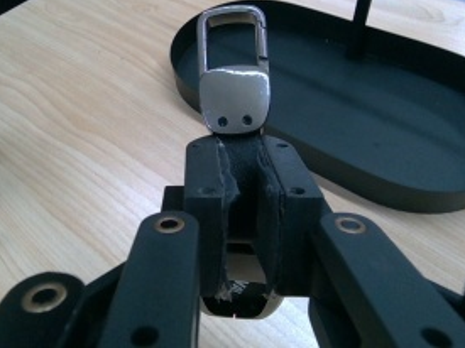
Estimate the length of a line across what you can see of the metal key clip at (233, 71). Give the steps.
Real span ≈ 3.4 cm
Edge pixels: (231, 5), (236, 132)
Span in pixels = √((236 - 231)² + (132 - 5)²) = 127 px
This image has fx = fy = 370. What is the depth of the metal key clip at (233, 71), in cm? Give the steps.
Depth = focal length · real span / span in pixels = 370 · 3.4 / 127 = 9.9 cm
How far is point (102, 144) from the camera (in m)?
0.320
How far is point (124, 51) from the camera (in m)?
0.401
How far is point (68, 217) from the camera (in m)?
0.277
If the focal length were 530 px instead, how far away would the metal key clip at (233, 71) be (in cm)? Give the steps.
Depth = focal length · real span / span in pixels = 530 · 3.4 / 127 = 14.2 cm
